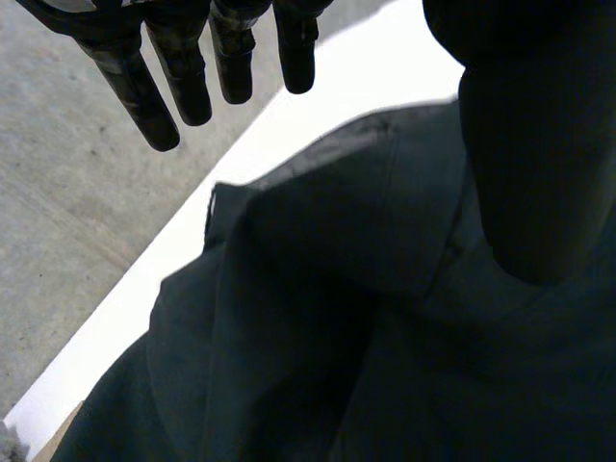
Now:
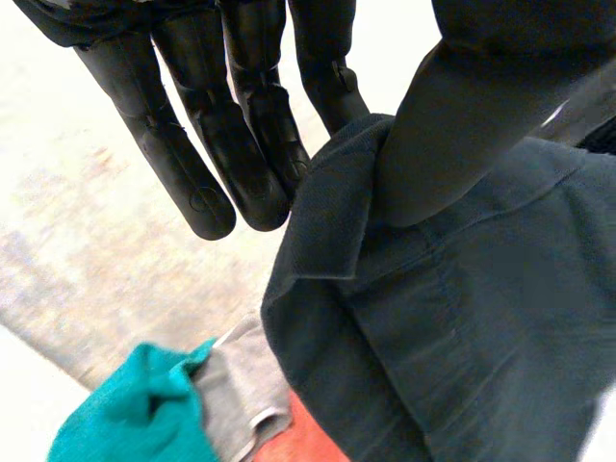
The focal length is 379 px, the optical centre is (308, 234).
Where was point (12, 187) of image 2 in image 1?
out of view
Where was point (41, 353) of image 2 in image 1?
out of view
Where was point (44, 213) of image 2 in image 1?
out of view
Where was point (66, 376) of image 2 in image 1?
out of view
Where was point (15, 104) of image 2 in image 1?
out of view
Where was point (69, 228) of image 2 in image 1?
out of view
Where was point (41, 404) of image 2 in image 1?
out of view
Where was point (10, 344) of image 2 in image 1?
out of view
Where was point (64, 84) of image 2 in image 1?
out of view
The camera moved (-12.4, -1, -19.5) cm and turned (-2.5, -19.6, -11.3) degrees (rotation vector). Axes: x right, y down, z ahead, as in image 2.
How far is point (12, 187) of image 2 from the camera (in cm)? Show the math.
Match in image 1: out of view, so can't triangulate
Estimated depth ≈ 61.3 cm
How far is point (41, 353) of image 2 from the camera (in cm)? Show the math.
Match in image 1: out of view, so can't triangulate
Estimated depth ≈ 66.7 cm
